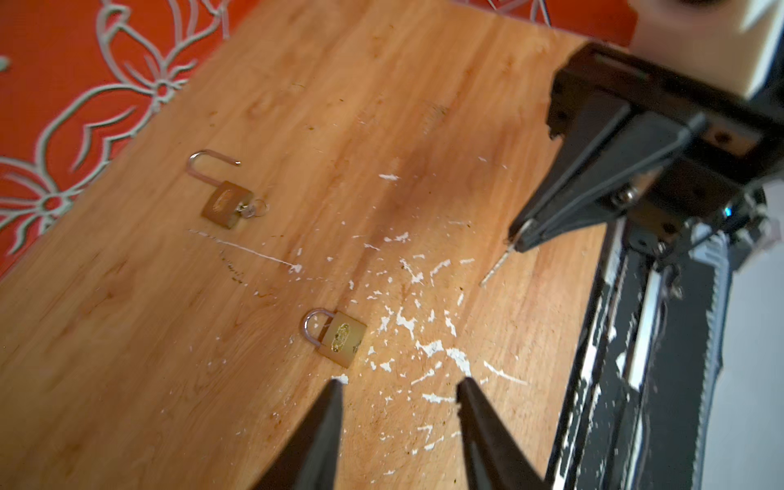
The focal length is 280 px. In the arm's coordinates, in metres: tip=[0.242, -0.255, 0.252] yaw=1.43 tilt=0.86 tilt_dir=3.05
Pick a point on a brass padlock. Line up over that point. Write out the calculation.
Brass padlock: at (344, 332)
Where the gripper would land: (407, 368)
Error right in the image ≈ -0.071 m
Error up in the image ≈ 0.036 m
Image right, in the arm's axes = (cos(yaw), sin(yaw)) = (cos(1.43), sin(1.43)) = (0.140, 0.990)
Image up, in the arm's axes = (-sin(yaw), cos(yaw)) = (-0.990, 0.140)
Move = error right × image right + error up × image up = -0.071 × (0.140, 0.990) + 0.036 × (-0.990, 0.140) = (-0.046, -0.065) m
Target = tip + move = (0.242, -0.255) + (-0.046, -0.065) = (0.196, -0.320) m
Distance to move = √((-0.046)² + (-0.065)²) = 0.080 m
Lined up already (within 0.02 m)? 0.080 ≥ 0.02, so no
